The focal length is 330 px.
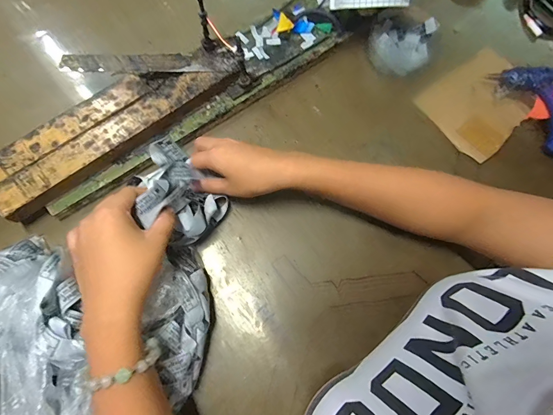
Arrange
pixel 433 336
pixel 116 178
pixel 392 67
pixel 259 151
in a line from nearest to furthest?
1. pixel 433 336
2. pixel 259 151
3. pixel 116 178
4. pixel 392 67

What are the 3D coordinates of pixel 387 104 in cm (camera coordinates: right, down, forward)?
(15.9, -14.6, 45.8)

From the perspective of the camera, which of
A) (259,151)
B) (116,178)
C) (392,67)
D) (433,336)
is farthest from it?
(392,67)

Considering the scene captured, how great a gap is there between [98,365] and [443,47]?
572mm

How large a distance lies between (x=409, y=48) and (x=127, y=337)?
0.509m

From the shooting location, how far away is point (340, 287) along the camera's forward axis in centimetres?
38.3

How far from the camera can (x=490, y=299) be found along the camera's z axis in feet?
0.758

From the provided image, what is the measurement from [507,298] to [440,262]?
16.8cm

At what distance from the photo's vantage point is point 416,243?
396mm

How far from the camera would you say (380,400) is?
0.219 meters

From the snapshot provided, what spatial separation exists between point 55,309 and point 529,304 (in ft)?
1.155

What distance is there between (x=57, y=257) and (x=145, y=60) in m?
0.264

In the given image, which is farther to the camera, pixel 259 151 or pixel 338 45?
pixel 338 45

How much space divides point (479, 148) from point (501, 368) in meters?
0.340

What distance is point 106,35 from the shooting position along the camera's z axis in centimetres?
49.3

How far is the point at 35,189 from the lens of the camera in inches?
14.45

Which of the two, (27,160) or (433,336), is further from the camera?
(27,160)

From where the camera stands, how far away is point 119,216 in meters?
0.275

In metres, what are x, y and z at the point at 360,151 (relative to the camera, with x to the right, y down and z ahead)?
(0.117, -0.077, 0.447)

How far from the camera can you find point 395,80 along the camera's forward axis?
46.4 centimetres

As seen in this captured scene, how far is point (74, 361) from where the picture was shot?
26.8cm

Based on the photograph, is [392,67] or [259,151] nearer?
[259,151]

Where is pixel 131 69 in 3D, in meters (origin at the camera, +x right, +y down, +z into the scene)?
(-0.181, -0.173, 0.414)
